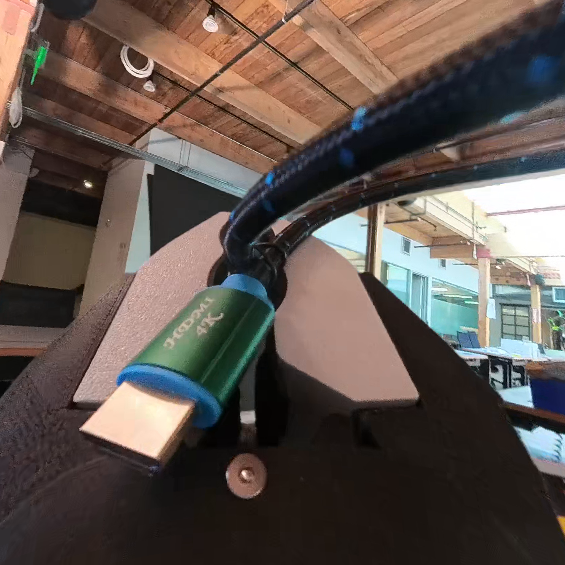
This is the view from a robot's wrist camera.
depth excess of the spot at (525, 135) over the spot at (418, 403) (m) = 3.91
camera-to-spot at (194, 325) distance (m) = 0.07
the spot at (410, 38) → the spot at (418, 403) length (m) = 3.63
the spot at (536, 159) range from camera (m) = 0.11
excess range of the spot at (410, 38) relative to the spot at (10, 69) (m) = 0.81
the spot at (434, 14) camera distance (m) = 2.56
